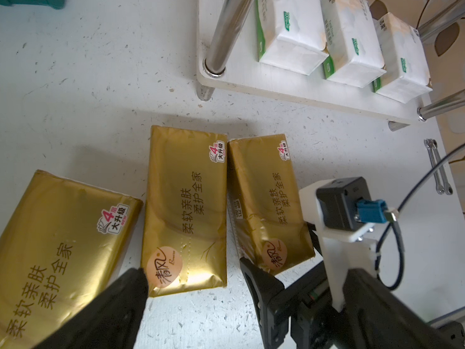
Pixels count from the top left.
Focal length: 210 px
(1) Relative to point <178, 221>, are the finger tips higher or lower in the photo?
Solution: In the photo, the finger tips appear lower than point <178, 221>.
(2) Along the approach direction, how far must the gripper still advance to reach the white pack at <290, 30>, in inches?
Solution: The white pack at <290, 30>: 9.4 in.
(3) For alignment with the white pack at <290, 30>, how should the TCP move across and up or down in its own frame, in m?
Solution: It's 0.055 m right and 0.105 m up.
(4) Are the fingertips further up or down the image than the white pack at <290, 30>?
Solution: In the image, the fingertips appear further down.
